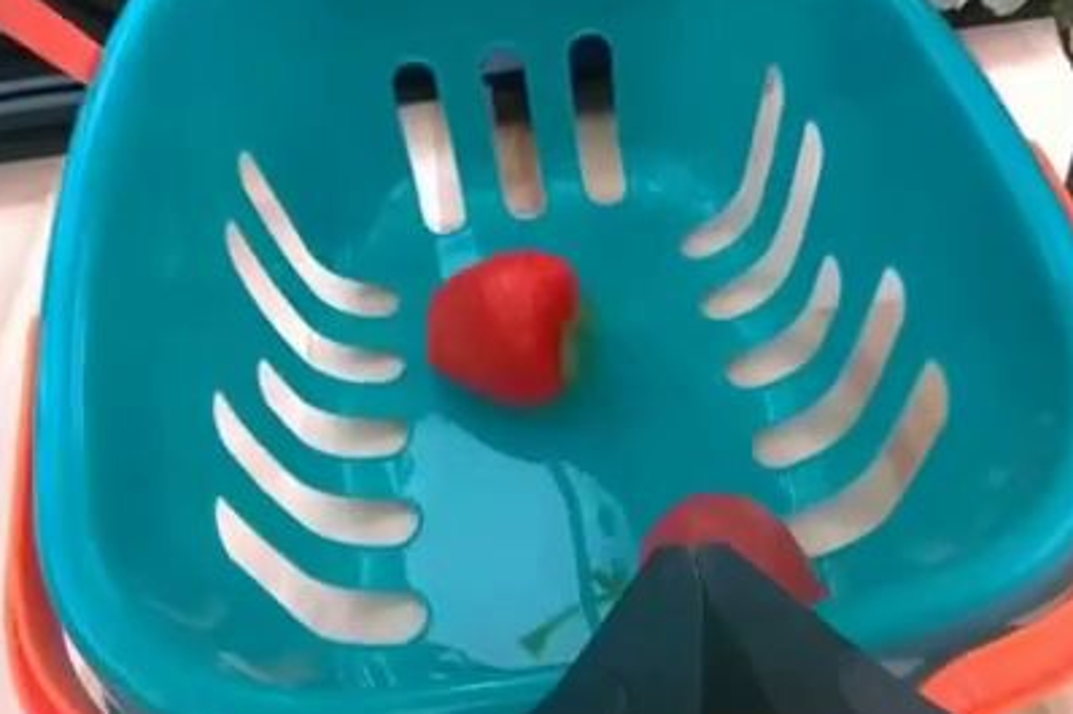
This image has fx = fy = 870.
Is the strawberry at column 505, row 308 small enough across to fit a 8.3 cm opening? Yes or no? Yes.
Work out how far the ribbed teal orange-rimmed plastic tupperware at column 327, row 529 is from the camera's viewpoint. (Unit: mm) Approx. 215 mm.
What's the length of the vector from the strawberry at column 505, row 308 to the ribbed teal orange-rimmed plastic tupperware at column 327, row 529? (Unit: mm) Approx. 71 mm.
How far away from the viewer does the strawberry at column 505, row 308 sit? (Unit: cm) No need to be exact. Approx. 23 cm.
